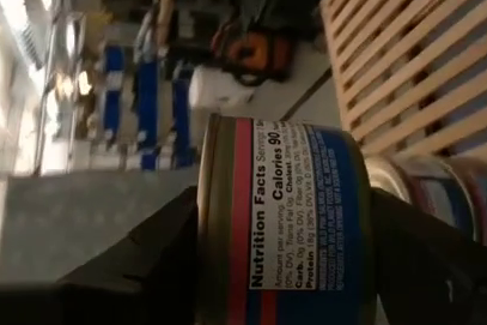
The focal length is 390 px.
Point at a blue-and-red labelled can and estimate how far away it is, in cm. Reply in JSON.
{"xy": [286, 301], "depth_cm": 8.4}
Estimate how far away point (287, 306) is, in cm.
8.4
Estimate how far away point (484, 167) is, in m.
0.241
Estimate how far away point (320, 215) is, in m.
0.089
